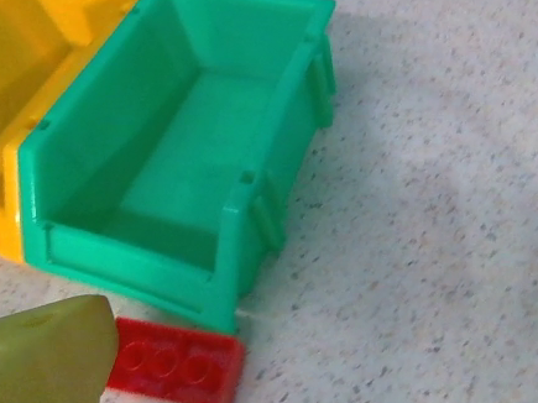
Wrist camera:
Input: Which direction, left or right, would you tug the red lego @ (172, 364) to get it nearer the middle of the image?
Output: right
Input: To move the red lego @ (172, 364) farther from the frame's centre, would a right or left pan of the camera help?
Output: right
